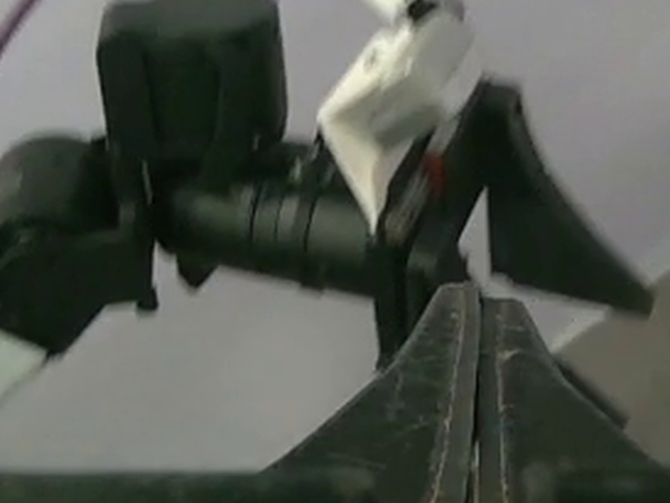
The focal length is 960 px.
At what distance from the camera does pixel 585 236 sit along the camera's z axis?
16.32 inches

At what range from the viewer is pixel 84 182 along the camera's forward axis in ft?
1.35

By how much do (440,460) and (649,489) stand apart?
50 mm

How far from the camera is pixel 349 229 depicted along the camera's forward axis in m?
0.37

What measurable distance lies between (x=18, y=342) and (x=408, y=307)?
16.6 centimetres

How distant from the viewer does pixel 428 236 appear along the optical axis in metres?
0.36

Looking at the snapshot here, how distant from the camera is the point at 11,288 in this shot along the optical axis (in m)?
0.40

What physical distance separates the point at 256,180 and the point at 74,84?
0.38 meters

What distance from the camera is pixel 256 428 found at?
932mm

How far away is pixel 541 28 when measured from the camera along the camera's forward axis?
754 mm

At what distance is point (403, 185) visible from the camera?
35.8 centimetres

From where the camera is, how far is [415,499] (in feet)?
0.24

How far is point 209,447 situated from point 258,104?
60.5cm

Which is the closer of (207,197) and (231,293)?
(207,197)

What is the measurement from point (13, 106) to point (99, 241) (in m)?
0.38

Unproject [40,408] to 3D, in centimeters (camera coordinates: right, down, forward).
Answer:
(-24.5, 13.2, 87.5)

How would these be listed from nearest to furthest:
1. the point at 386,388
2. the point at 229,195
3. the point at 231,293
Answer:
the point at 386,388
the point at 229,195
the point at 231,293

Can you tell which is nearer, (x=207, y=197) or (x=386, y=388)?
(x=386, y=388)

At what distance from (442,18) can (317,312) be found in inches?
21.97

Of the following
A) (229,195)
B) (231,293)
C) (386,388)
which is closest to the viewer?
(386,388)

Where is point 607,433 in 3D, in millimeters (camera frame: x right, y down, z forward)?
(26, 17, 88)

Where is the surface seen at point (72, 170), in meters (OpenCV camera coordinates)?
(-0.106, -0.034, 0.416)

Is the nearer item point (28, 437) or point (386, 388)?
point (386, 388)
